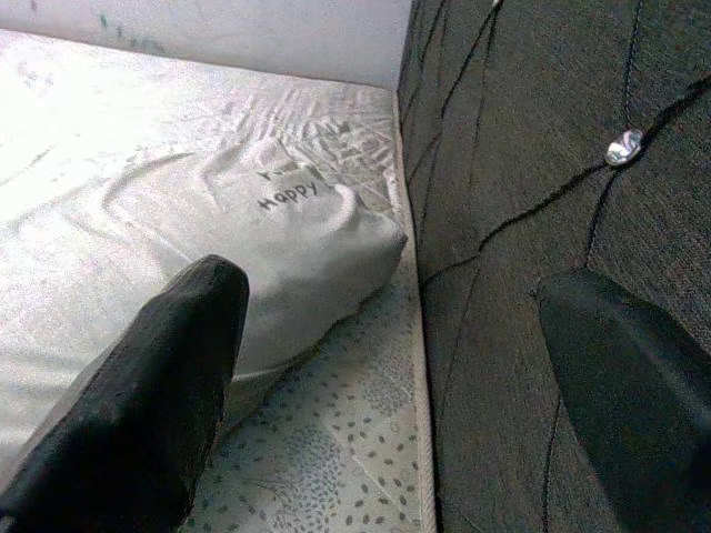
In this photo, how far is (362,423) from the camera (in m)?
0.475

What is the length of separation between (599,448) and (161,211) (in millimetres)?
438

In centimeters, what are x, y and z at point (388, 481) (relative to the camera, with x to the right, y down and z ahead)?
(3.1, 20.8, 43.2)

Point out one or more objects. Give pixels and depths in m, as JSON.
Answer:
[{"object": "pillow", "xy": [201, 233], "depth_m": 0.430}, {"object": "headboard", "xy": [532, 167], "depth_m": 0.315}]

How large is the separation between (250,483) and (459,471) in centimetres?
18.9

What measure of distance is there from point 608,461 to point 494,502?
27.3cm

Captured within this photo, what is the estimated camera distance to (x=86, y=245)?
391 millimetres

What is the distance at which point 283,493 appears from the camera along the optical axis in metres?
0.414

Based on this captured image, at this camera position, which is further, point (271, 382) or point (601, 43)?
point (271, 382)

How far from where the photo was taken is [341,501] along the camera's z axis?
0.414 m

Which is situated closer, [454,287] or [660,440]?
[660,440]

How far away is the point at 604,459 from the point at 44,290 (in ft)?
1.277

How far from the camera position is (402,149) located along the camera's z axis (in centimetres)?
97.7

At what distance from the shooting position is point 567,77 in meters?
0.283

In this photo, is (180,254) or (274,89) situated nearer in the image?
(180,254)

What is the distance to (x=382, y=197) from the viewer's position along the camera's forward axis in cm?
82.8

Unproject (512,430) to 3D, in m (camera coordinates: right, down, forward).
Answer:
(0.103, 0.110, 0.298)

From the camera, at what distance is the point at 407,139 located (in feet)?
3.041
